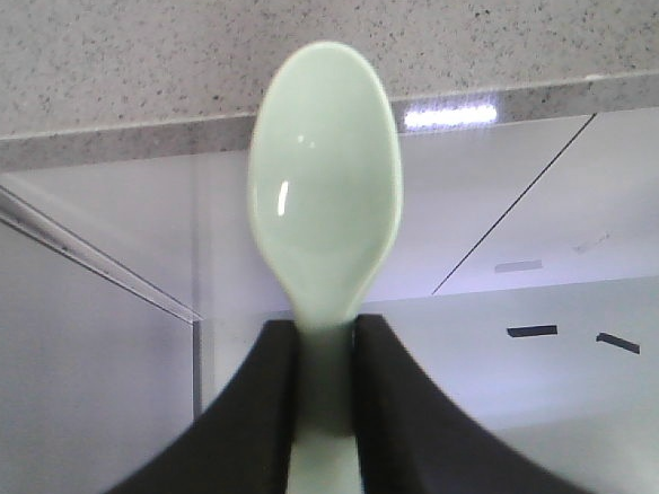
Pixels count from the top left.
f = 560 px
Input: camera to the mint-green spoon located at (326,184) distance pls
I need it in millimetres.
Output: 118 millimetres
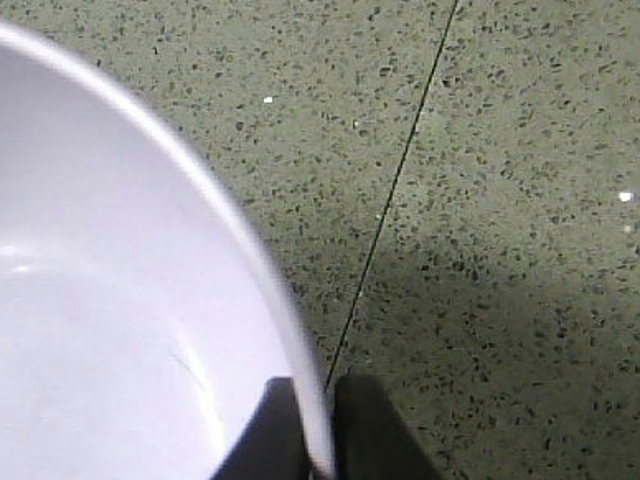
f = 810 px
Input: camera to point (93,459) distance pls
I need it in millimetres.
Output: 159 millimetres
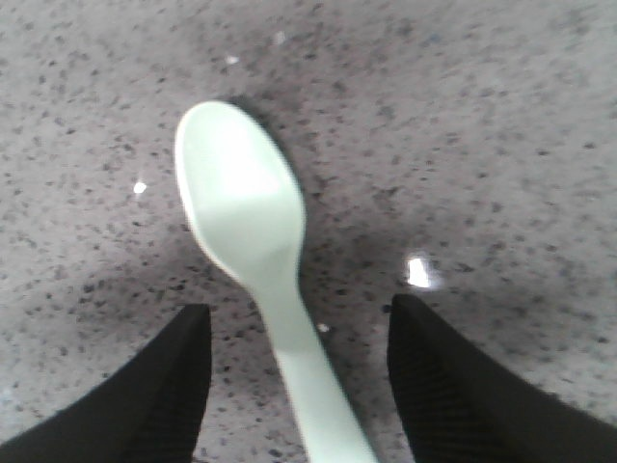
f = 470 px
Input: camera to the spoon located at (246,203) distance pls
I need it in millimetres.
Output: 134 millimetres
